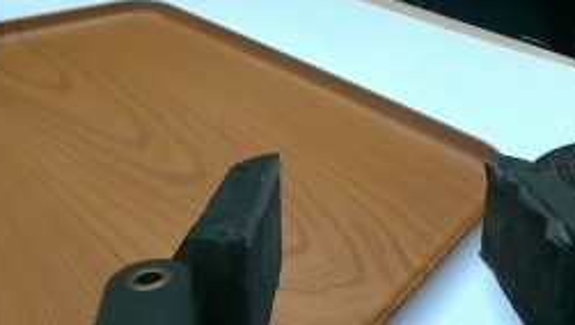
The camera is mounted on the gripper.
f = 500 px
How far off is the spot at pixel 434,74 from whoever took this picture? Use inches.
That's 16.3 inches.

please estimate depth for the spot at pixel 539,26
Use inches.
Maybe 68.6 inches.

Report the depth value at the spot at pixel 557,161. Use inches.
10.7 inches, roughly.

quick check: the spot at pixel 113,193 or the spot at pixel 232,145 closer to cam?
I'd say the spot at pixel 113,193.

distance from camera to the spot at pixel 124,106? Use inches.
Around 13.1 inches.

